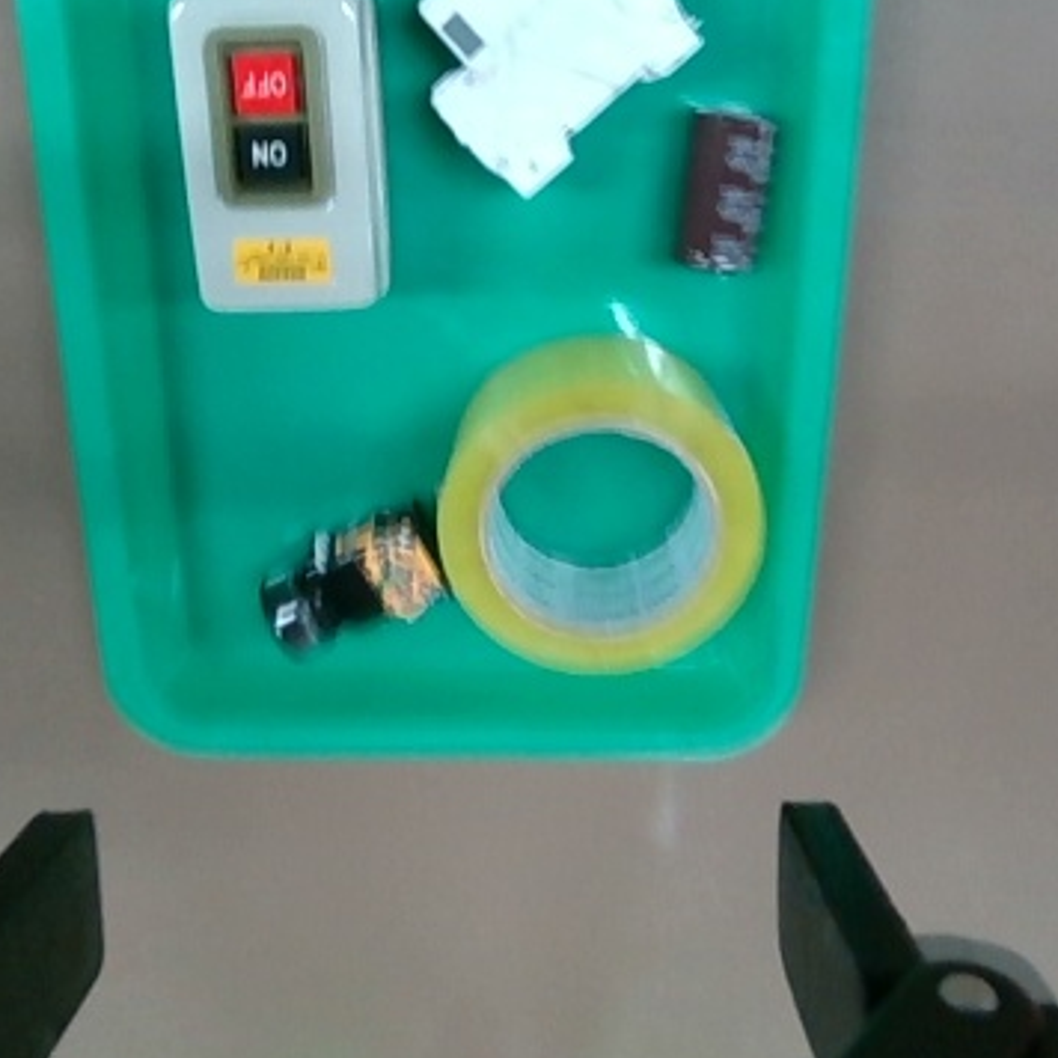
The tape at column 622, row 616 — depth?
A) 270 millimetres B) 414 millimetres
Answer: B) 414 millimetres
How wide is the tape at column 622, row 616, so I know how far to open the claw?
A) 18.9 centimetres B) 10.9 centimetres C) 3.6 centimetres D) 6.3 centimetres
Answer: B) 10.9 centimetres
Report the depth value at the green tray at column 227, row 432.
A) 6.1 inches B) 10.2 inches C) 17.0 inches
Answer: C) 17.0 inches
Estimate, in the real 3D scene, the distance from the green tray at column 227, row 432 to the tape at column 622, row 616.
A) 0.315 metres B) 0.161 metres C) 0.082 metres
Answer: B) 0.161 metres
